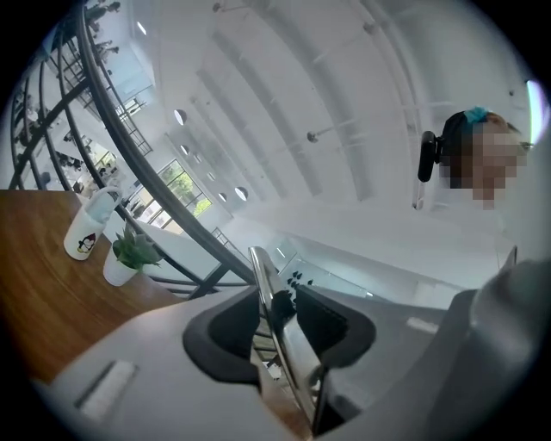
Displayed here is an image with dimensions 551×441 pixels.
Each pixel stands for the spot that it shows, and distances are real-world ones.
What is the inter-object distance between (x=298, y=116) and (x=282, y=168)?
1.578 metres

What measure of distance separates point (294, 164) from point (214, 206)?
4.456 meters

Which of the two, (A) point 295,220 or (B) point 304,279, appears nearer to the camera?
(A) point 295,220

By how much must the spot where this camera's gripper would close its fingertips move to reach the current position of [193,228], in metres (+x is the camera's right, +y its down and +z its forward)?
(-0.402, -0.025, 0.441)

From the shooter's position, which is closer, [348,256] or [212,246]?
[212,246]

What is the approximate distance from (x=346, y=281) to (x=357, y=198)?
2395mm

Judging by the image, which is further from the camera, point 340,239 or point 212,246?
point 340,239

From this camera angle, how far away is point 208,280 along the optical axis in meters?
0.639

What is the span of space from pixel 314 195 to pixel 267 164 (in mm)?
1830

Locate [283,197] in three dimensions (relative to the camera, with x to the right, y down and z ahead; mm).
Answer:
(230, -883, 4562)

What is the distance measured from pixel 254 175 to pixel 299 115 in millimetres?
2867

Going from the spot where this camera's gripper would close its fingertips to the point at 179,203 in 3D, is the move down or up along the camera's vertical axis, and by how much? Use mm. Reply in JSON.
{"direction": "up", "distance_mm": 139}

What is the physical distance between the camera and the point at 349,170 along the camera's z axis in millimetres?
2388

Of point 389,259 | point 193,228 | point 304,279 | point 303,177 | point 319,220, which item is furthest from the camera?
point 304,279

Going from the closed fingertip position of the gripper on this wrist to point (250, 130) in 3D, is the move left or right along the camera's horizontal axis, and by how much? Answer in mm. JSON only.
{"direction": "left", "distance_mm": 833}

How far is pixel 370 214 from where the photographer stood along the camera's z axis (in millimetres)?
2284

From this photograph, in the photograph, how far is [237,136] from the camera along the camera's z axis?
374.0 cm

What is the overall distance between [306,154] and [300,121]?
0.810 metres

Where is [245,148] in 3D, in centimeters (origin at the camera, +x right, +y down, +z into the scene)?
(-105.9, -250.2, 399.7)

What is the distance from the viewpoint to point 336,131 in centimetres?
200.2

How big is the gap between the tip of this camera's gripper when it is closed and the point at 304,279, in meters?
4.472

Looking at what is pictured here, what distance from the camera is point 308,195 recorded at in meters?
3.851

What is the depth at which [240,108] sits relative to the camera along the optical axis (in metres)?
2.959

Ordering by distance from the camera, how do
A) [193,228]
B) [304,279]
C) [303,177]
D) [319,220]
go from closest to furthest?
[193,228] → [319,220] → [303,177] → [304,279]

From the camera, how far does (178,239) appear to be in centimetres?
157.9

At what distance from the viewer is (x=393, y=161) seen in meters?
1.648

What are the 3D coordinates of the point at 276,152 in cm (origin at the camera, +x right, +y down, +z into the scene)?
(-1.1, -201.2, 344.8)
